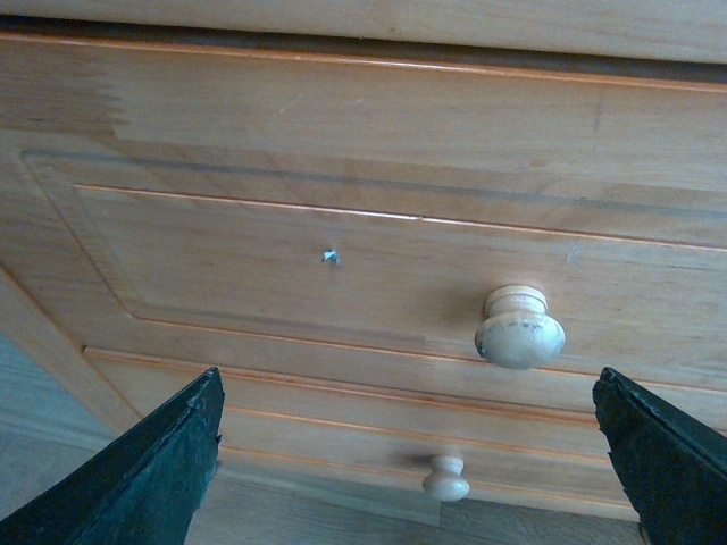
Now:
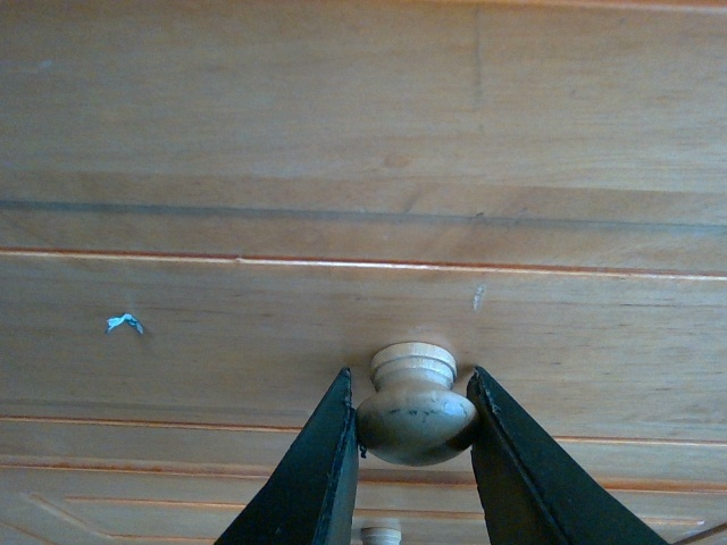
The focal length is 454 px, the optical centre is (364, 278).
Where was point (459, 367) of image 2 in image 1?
[549, 305]
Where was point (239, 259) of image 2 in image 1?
[420, 218]
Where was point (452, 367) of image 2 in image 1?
[545, 305]
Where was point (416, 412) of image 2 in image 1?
[527, 325]
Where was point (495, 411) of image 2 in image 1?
on the gripper
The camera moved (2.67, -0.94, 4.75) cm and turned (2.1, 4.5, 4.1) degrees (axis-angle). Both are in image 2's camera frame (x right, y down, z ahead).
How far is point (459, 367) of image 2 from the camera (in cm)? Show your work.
Match in image 1: (549, 305)
Lens distortion: small
Corrected for the turn = (549, 305) rotated by (-2.1, -4.5, -4.1) degrees = (511, 309)
Disparity in y = 309 - 367 = -58 px
Pixels from centre = 309 - 278 = 31 px
Depth = (focal length * move down - pixels from centre * move ahead) / disparity = (454 * (-0.94) - 31 * 4.75) / (-58) = (-426.76 - 147.25) / (-58) = -574.01 / (-58) = 9.9 cm
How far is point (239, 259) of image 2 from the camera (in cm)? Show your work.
Match in image 1: (420, 218)
Lens distortion: small
Corrected for the turn = (420, 218) rotated by (-2.1, -4.5, -4.1) degrees = (380, 233)
Disparity in x = 380 - 239 = 141 px
Pixels from centre = 380 - 364 = 16 px
Depth = (focal length * move right - pixels from centre * move ahead) / disparity = (454 * 2.67 - 16 * 4.75) / 141 = (1212.18 - 76) / 141 = 1136.18 / 141 = 8.1 cm
